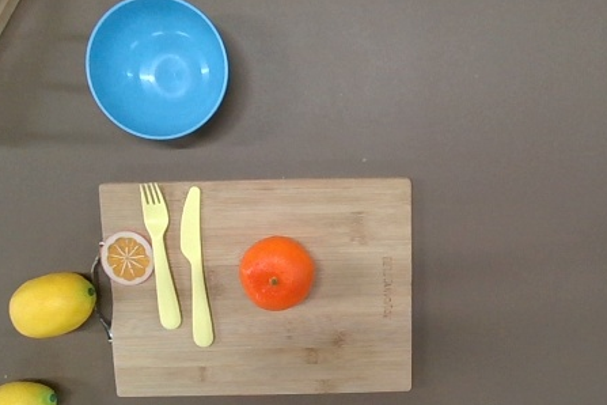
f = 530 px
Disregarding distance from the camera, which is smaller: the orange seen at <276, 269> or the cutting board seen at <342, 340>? The orange
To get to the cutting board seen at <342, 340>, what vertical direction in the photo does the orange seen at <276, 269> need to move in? Down
